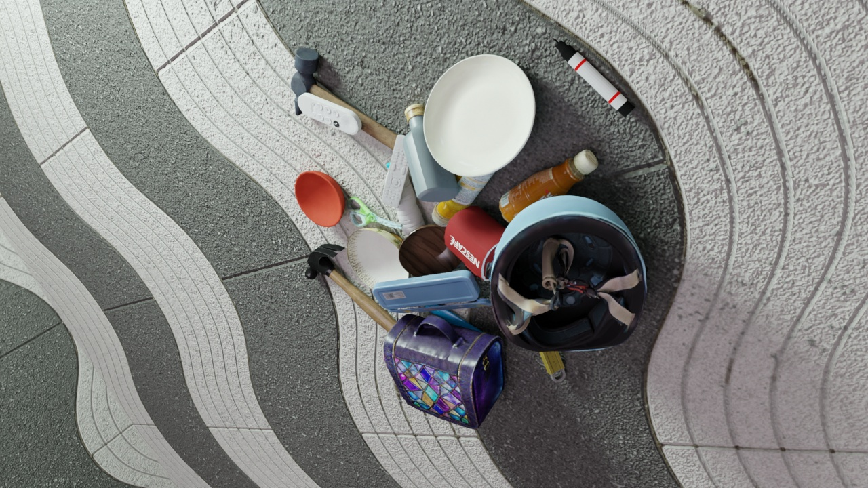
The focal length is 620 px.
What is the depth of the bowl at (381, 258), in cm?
120.6
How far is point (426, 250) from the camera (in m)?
1.113
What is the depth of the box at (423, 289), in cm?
115.0
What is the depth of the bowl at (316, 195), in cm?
124.4
